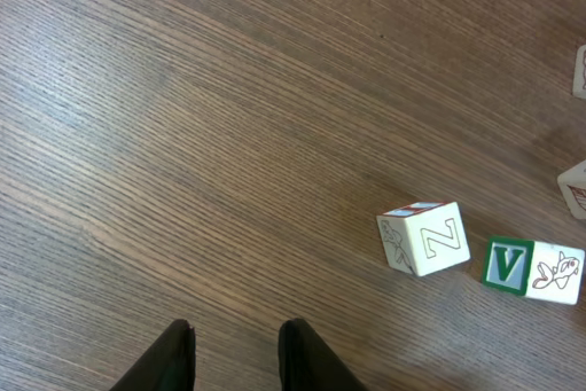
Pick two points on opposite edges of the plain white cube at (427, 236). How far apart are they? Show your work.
Actual span: about 4.0 cm
Opposite edges: (384, 249), (462, 227)
Apparent span = sqrt((462 - 384)^2 + (249 - 227)^2) = 81 px
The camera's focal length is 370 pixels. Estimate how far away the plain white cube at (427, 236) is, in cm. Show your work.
Depth = focal length * actual span / apparent span = 370 * 4.0 / 81 = 18.3 cm
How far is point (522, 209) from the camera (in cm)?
22.1
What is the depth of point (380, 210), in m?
0.209
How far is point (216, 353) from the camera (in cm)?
19.8
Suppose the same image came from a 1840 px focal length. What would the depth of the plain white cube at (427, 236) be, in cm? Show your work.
Depth = focal length * actual span / apparent span = 1840 * 4.0 / 81 = 90.9 cm
